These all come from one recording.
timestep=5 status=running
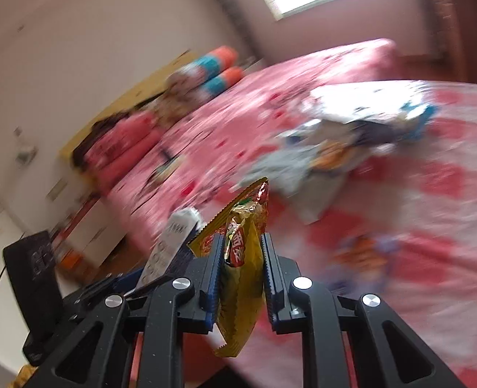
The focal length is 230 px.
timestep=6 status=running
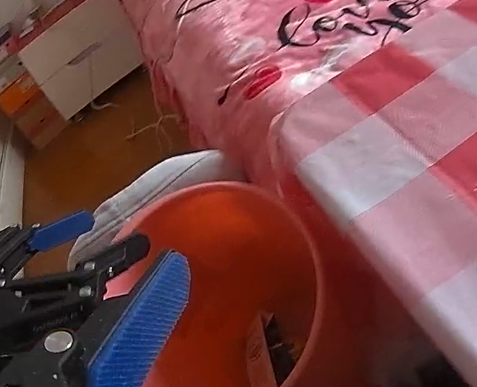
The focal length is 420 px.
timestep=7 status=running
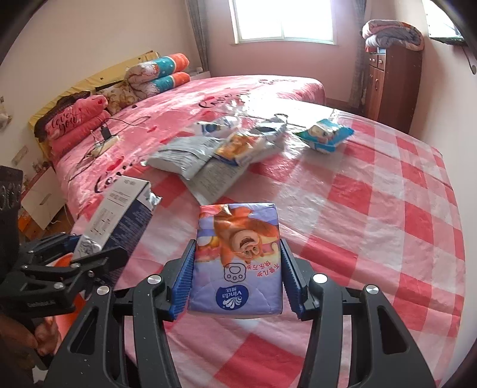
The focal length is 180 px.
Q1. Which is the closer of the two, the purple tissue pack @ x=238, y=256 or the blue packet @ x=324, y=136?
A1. purple tissue pack

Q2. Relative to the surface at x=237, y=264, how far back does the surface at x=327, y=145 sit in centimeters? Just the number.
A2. 14

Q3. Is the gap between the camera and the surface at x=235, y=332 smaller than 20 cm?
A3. yep

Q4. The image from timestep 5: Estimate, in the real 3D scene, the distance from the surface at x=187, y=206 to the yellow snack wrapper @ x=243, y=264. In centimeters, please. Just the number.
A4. 61

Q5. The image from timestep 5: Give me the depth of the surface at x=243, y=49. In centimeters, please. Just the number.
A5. 268

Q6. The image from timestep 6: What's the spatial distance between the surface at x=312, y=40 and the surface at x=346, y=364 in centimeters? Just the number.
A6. 39

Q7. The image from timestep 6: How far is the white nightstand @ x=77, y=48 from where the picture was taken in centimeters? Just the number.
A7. 163

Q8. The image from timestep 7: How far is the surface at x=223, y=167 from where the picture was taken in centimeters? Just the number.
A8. 23

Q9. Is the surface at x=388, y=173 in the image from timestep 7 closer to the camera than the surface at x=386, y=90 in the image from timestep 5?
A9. yep

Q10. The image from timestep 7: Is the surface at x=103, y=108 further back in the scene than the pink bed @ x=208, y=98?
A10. yep

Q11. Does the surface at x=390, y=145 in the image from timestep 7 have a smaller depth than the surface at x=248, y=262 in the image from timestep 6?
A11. yep

